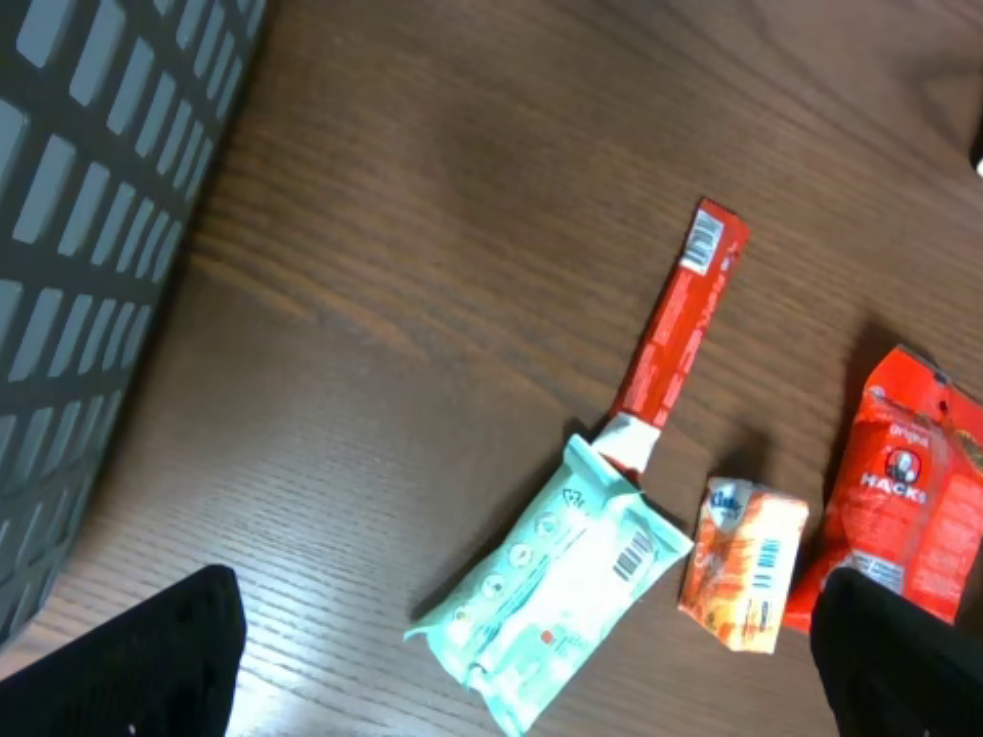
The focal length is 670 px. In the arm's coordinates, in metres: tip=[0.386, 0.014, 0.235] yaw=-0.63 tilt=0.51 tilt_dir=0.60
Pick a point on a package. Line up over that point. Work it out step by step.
Package: at (920, 478)
Going straight down, the gripper lands at: (431, 447)
Error right in the picture ≈ 0.241 m
Error up in the picture ≈ -0.012 m
Picture right, in the arm's axes = (cos(yaw), sin(yaw)) = (cos(-0.63), sin(-0.63)) = (0.808, -0.589)
Picture up, in the arm's axes = (-sin(yaw), cos(yaw)) = (0.589, 0.808)
Move = error right × picture right + error up × picture up = 0.241 × (0.808, -0.589) + (-0.012) × (0.589, 0.808) = (0.188, -0.152) m
Goal = tip + move = (0.386, 0.014) + (0.188, -0.152) = (0.574, -0.138) m
Distance to move = √(0.188² + (-0.152)²) = 0.242 m
Lined up already (within 0.02 m)? 0.242 ≥ 0.02, so no
